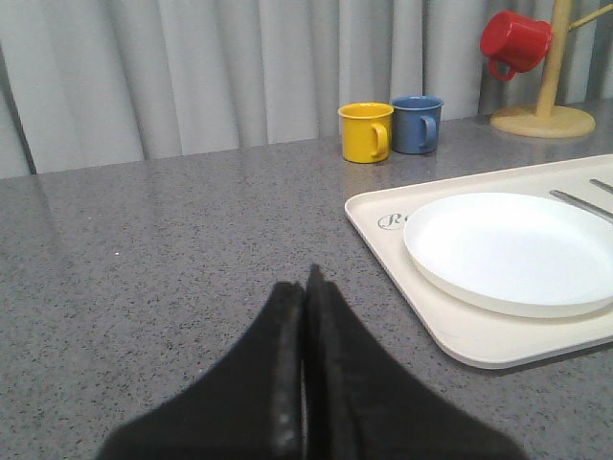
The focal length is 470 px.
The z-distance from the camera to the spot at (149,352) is 34.5 centimeters.
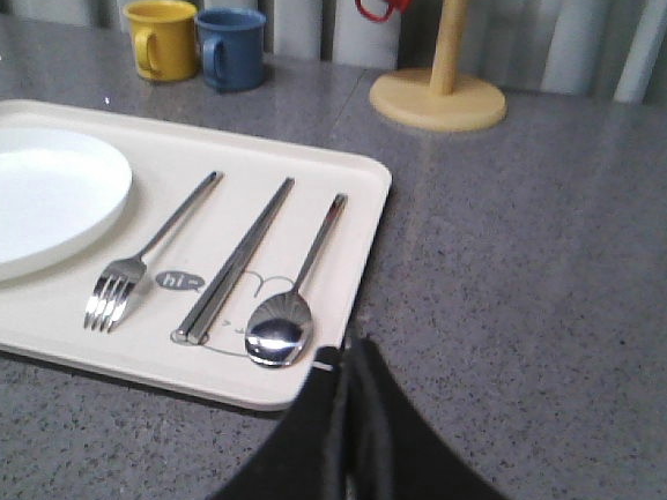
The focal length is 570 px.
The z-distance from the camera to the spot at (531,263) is 40.1 centimeters.
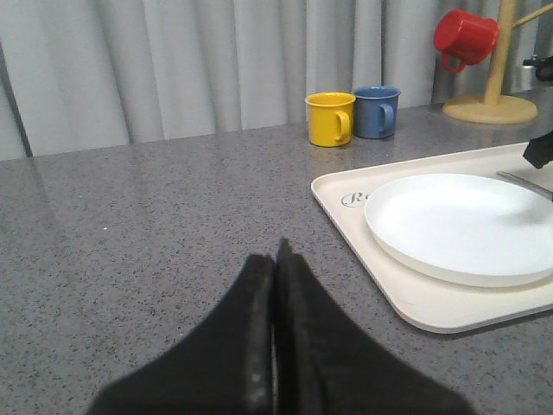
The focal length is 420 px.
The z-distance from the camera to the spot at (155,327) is 33.4 centimeters.
